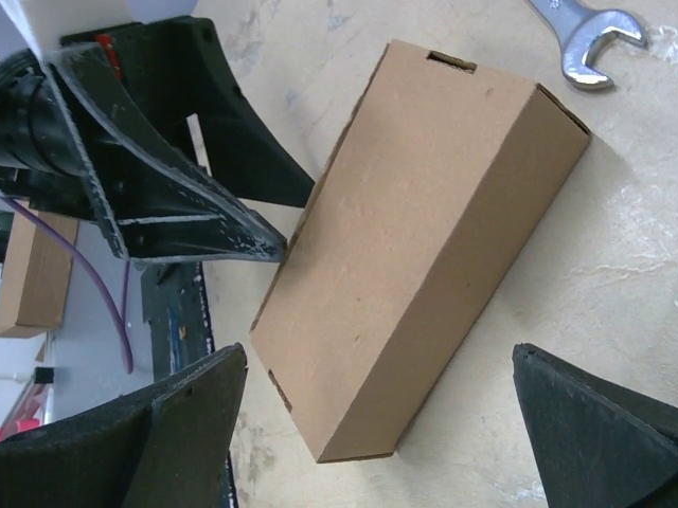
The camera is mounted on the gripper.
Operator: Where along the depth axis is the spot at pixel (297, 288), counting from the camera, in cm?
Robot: 24.3 cm.
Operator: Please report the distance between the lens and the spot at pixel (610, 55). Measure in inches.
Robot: 7.4 in.
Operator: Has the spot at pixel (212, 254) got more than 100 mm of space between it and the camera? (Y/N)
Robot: Y.
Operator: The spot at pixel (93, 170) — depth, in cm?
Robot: 21.8 cm.
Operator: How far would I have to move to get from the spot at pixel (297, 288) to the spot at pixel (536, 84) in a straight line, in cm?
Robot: 14.8 cm.
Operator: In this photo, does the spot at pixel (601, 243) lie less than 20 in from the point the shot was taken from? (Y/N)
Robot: Y.
